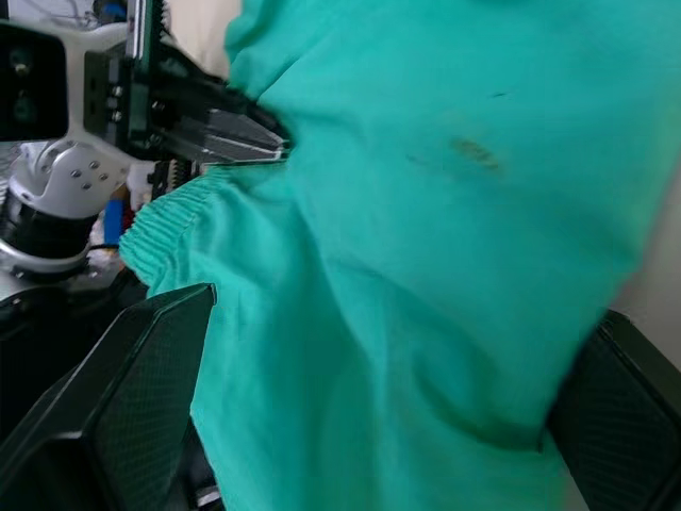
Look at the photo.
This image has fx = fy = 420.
Can you tell how far the spot at pixel (624, 399) is from the camera?
[1] 6.6 centimeters [2] 2.5 centimeters [3] 10.6 centimeters [4] 4.1 centimeters

1

The spot at pixel (90, 384) and the spot at pixel (181, 114): how much farther off is the second one?
[1] 11.7 centimeters [2] 7.1 centimeters

1

I'm checking: the spot at pixel (79, 113) further than 8 centimeters from the camera?
[1] Yes [2] No

1

depth of the spot at pixel (394, 427)
[1] 28.9 centimeters [2] 15.7 centimeters [3] 8.6 centimeters [4] 53.0 centimeters

3

Estimate how far the spot at pixel (104, 133) lies from the spot at pixel (181, 114) in the physical scene.
[1] 3.2 centimeters [2] 15.0 centimeters [3] 6.9 centimeters

1

